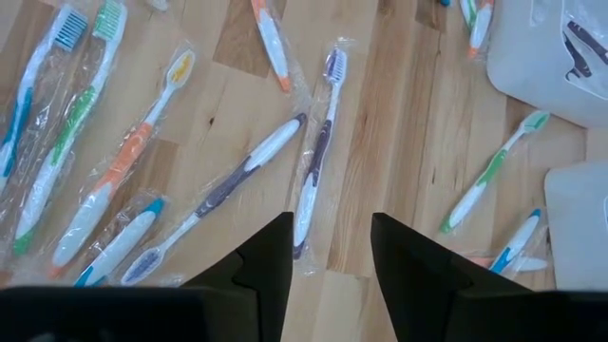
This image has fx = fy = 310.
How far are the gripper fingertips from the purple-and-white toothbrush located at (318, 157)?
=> That's about 6.3 inches.
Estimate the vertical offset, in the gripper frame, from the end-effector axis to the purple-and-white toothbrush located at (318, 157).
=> Move 1.0 inches down.
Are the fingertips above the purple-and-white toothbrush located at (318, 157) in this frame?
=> No.
